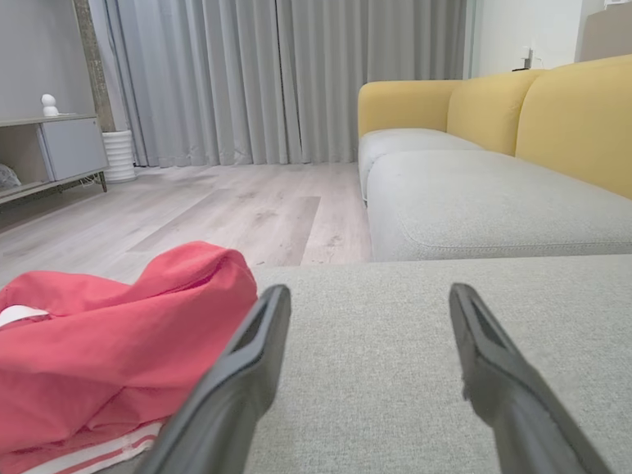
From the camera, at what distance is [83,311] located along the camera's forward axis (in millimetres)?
222

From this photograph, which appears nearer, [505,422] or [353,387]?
[505,422]

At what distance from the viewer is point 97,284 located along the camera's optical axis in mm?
241

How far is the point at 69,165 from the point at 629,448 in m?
2.887

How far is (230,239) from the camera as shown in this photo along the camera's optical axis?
179.3cm

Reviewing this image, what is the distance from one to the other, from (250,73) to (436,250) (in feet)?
11.141

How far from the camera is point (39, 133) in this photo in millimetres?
2337

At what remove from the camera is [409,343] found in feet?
0.992

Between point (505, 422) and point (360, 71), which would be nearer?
point (505, 422)

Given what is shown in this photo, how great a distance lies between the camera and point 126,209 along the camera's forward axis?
242.1 centimetres

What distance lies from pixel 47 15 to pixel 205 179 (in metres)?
1.421

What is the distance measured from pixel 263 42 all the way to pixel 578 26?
8.474 feet

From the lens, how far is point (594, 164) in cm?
101.8

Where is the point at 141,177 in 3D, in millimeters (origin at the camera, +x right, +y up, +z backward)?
(-1375, 469, -3412)

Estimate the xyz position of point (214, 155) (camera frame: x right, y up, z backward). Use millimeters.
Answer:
(-919, 745, -3882)

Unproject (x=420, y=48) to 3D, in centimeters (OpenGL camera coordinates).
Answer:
(90.2, 162.5, -346.8)

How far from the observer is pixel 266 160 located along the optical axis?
3.860 meters

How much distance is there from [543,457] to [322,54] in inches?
151.03

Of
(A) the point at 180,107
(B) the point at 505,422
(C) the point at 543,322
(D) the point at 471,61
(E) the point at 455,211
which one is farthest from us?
(A) the point at 180,107

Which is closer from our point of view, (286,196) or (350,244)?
(350,244)

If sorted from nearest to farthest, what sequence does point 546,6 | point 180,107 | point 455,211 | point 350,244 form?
point 455,211 < point 350,244 < point 546,6 < point 180,107

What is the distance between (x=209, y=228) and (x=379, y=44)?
2448mm

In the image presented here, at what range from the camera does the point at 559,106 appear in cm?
123.8
